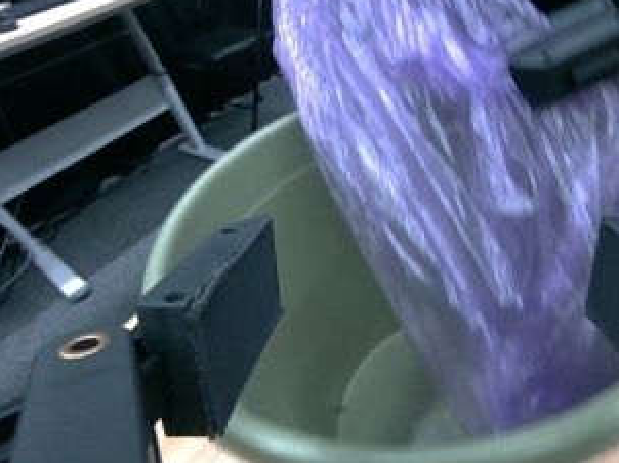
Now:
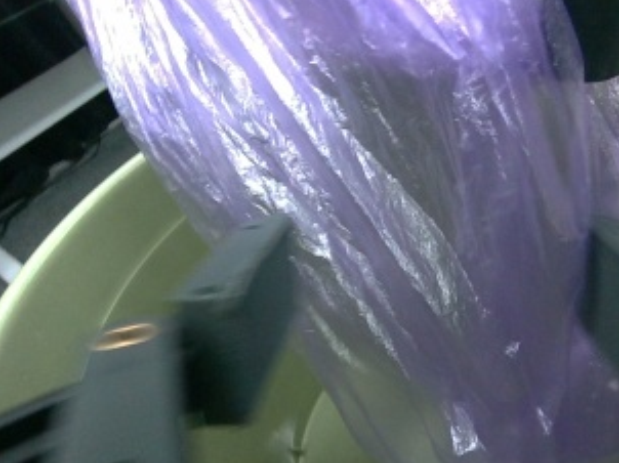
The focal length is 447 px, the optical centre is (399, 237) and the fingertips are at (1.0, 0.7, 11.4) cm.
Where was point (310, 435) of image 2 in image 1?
[349, 394]
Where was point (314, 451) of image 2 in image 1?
[352, 408]
